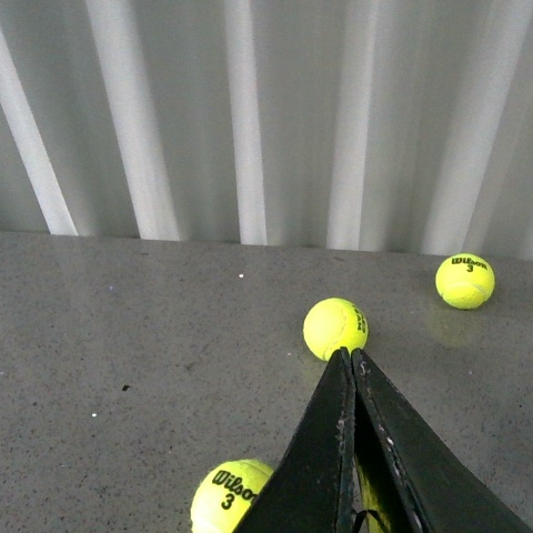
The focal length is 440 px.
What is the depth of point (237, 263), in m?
0.626
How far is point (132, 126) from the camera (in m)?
0.571
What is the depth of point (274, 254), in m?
0.649
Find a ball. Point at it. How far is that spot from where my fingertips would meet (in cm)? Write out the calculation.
Where the fingertips would meet: pixel (339, 366), depth ≈ 10.2 cm
Ball: pixel (464, 280), depth ≈ 52.6 cm
Forward = object depth - fingertip depth = 52.6 - 10.2 = 42.4 cm
Right of the fingertips ≈ 18.6 cm
Down from the fingertips ≈ -1.3 cm
Distance = √(forward² + right² + down²) = √(42.4² + 18.6² + (-1.3)²) = 46.3 cm
